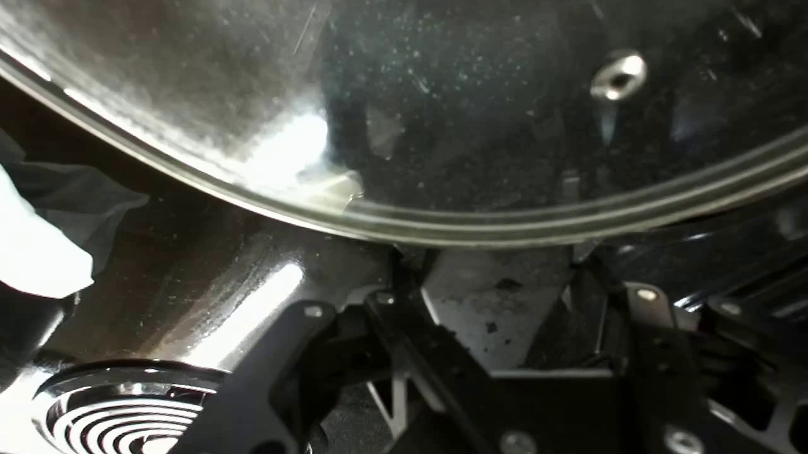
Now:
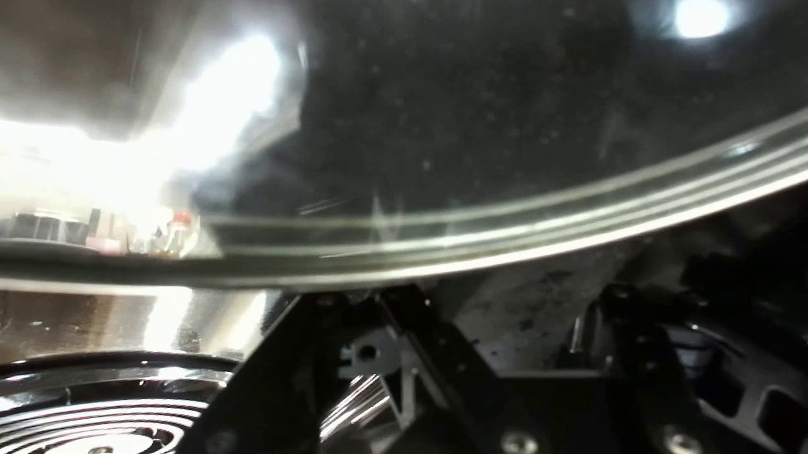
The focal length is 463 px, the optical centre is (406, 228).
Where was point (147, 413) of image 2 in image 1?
hidden
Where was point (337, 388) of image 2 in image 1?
on the gripper
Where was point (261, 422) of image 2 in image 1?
on the gripper
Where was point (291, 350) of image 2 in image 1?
on the gripper
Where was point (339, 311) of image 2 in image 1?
on the gripper
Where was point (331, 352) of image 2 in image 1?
on the gripper
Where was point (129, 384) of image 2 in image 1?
hidden
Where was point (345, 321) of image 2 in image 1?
on the gripper
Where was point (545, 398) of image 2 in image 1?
on the gripper
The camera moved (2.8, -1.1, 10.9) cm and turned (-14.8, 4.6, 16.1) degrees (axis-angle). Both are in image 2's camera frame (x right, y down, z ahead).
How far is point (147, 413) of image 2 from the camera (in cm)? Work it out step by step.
Same point in image 1: hidden, so can't triangulate
Estimated depth ≈ 28.4 cm
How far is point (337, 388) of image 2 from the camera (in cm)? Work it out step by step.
Same point in image 1: it moves with the camera, so can't triangulate
Estimated depth ≈ 12.2 cm
